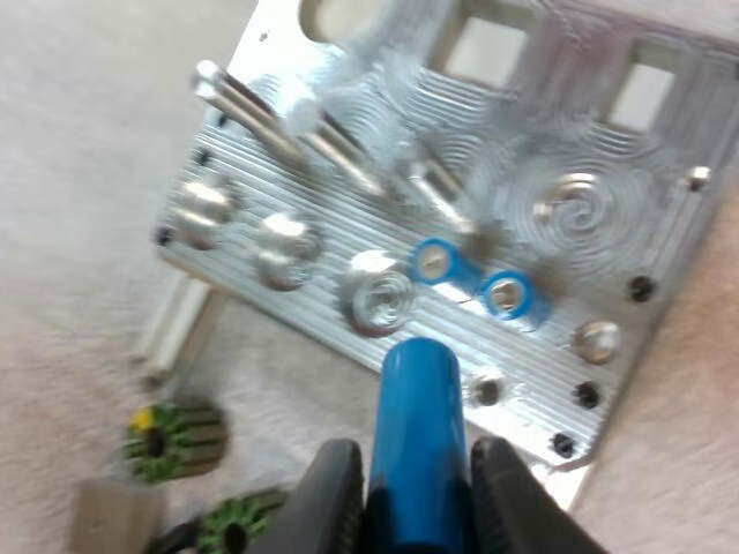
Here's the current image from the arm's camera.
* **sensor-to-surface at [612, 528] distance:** 32 centimetres.
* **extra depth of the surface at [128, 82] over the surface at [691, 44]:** 18 centimetres.
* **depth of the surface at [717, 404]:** 32 centimetres.
